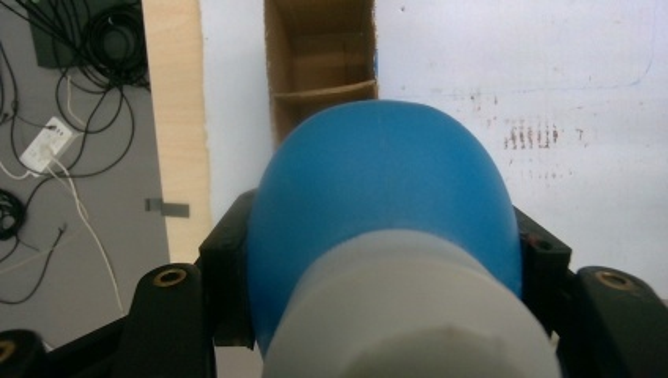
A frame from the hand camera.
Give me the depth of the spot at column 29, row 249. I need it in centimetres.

Approximately 125.8 cm

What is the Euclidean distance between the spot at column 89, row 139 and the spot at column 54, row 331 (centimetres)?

Approximately 77.3 cm

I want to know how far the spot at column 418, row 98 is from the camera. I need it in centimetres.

Approximately 47.0 cm

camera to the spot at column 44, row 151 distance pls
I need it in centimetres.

Approximately 118.6 cm

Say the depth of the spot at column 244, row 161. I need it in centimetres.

Approximately 50.7 cm

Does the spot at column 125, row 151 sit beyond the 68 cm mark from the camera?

Yep

